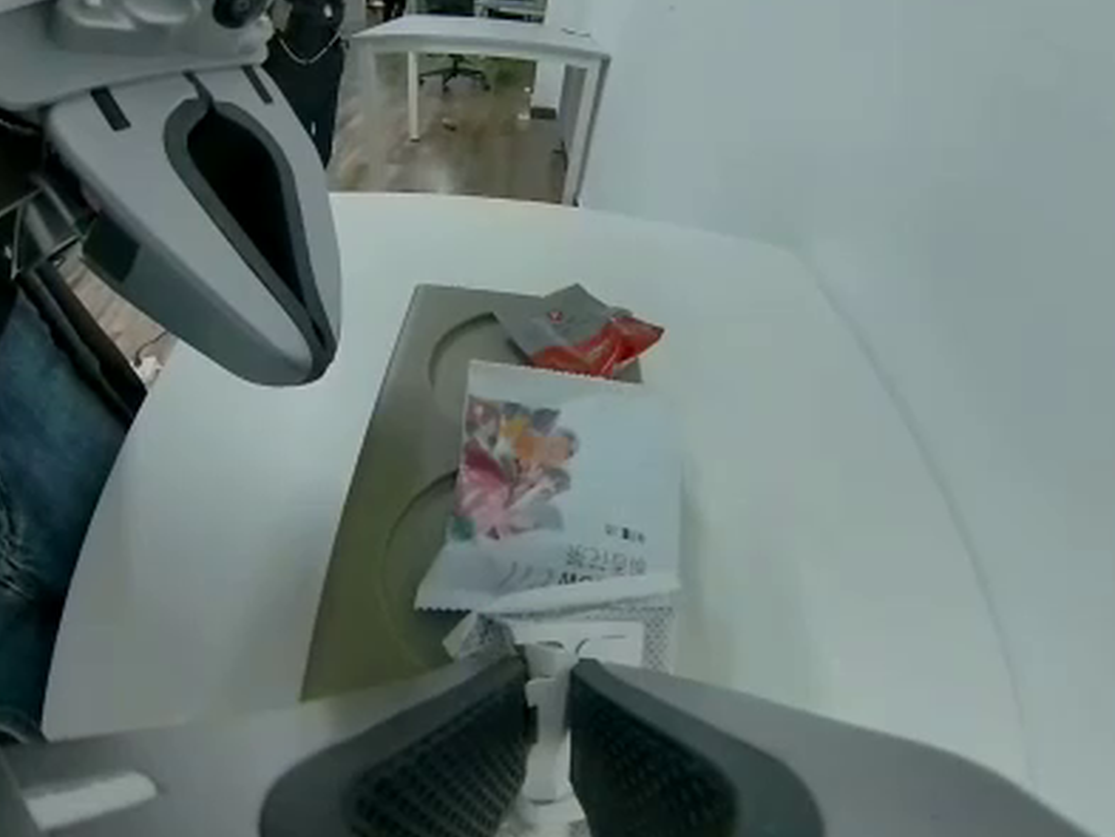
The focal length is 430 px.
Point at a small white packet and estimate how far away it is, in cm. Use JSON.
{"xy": [571, 466], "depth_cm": 15.1}
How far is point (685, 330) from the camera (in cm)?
33.7
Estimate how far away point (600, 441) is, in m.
0.157
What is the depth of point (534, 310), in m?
0.211
